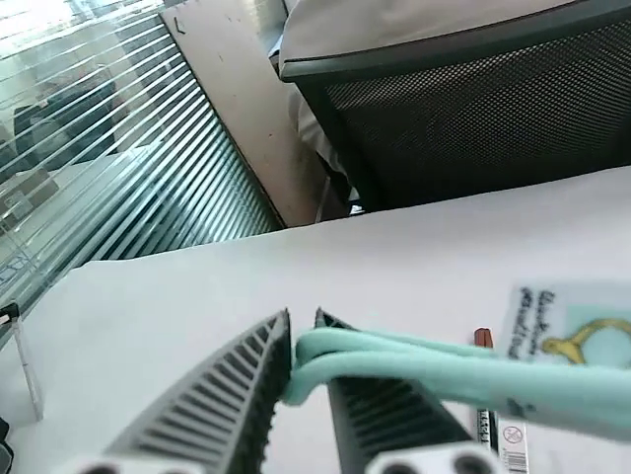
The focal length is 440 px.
Of the spot at <93, 96> and the spot at <80, 296>, the shallower in depth is the spot at <80, 296>.
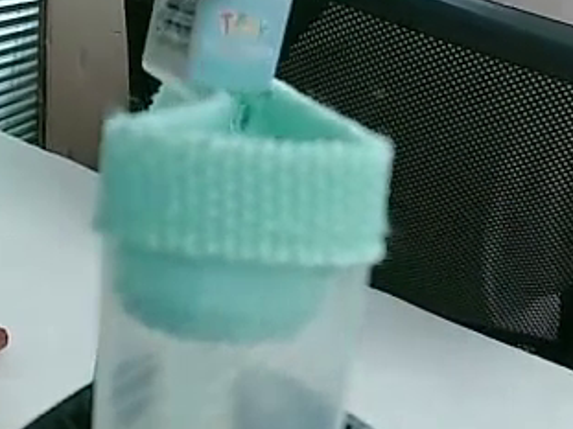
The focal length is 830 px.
Of the pouch located at <240, 212> and the spot at <472, 374>, the shallower in depth is the pouch located at <240, 212>.
